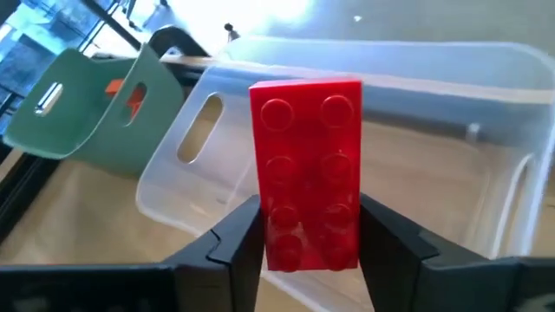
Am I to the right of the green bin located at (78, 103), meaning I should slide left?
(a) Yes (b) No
a
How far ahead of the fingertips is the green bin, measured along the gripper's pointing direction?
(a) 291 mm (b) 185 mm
a
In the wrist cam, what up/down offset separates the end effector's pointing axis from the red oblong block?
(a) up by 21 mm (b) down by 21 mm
a
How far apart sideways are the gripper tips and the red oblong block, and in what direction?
left by 4 mm
